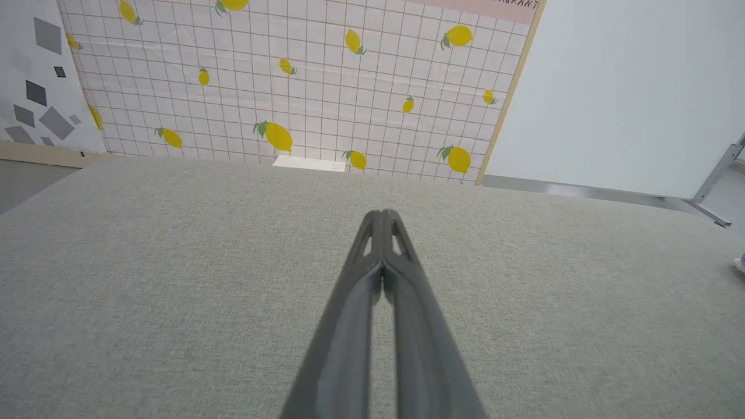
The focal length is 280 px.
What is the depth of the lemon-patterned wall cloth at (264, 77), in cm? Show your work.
Actual span ≈ 124.4 cm
Edges: (76, 62), (504, 97)
Apparent span = sqrt((504 - 76)^2 + (97 - 62)^2) = 429 px
Distance = focal length * actual span / apparent span = 280 * 124.4 / 429 = 81.2 cm
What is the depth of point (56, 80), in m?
0.779
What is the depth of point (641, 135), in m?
1.094
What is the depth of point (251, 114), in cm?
85.6
